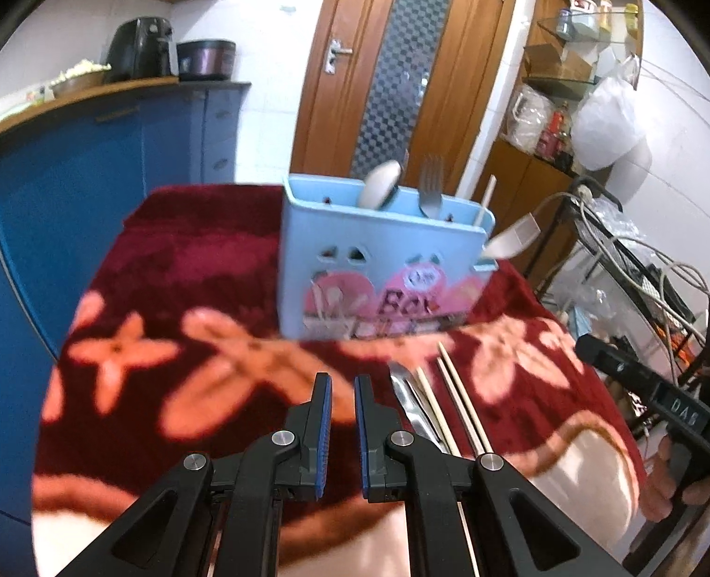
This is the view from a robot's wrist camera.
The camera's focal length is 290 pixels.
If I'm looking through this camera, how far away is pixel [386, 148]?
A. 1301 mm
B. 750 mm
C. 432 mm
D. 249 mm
A
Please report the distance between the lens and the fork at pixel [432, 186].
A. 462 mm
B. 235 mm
B
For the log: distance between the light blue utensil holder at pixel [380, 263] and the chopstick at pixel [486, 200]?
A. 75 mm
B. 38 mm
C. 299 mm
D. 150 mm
D
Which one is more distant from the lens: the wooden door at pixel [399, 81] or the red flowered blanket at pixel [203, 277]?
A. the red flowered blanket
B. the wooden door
B
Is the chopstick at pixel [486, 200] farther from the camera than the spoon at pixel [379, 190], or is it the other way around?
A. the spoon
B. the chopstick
B
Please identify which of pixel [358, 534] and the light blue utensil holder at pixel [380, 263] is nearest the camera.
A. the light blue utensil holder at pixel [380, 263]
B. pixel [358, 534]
B
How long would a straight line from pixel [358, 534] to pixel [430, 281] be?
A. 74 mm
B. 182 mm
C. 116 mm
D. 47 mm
B
